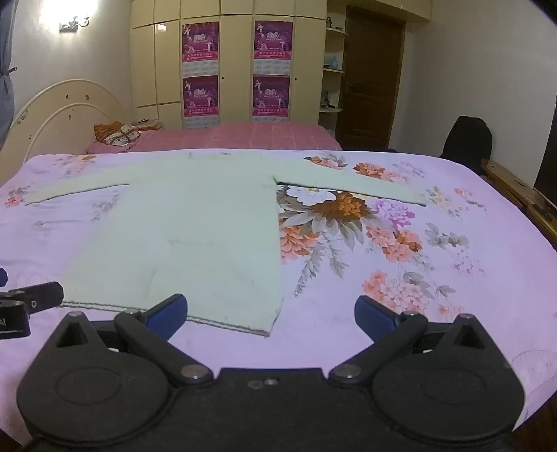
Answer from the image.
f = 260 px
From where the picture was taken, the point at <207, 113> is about 2469 millimetres away.
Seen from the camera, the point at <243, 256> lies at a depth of 408 millimetres.
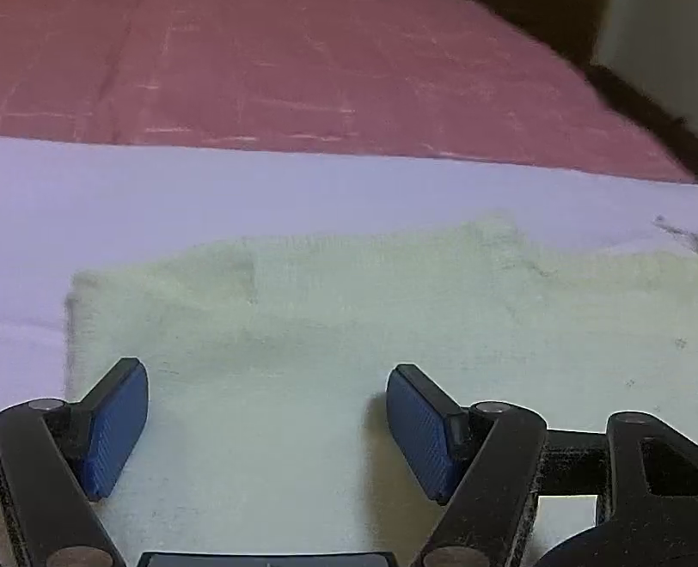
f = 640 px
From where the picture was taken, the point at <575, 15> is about 2861 millimetres away.
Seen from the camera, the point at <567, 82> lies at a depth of 1288 millimetres.
